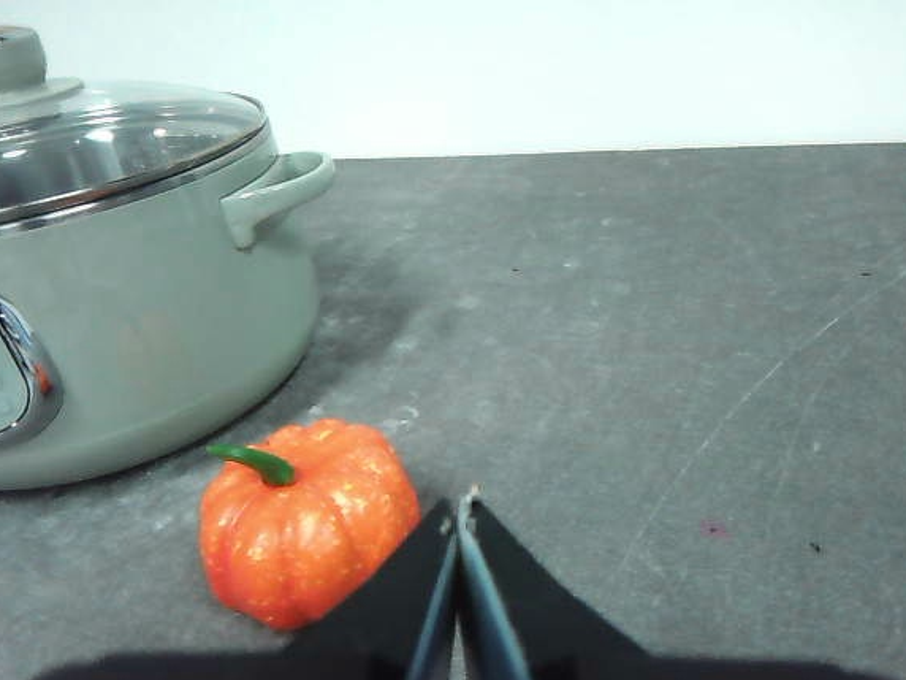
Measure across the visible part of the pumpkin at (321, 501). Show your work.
Actual size ≈ 8.3 cm
Edge pixels: (210, 590), (391, 446)
Apparent size = sqrt((391 - 210)^2 + (590 - 446)^2) = 231 px
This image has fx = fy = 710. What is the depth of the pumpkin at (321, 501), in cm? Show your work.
Depth = focal length * actual size / apparent size = 710 * 8.3 / 231 = 25.5 cm
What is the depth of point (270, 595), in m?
0.245
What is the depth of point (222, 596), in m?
0.260
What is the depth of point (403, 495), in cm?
26.5
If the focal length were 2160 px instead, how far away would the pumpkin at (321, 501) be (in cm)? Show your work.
Depth = focal length * actual size / apparent size = 2160 * 8.3 / 231 = 77.6 cm
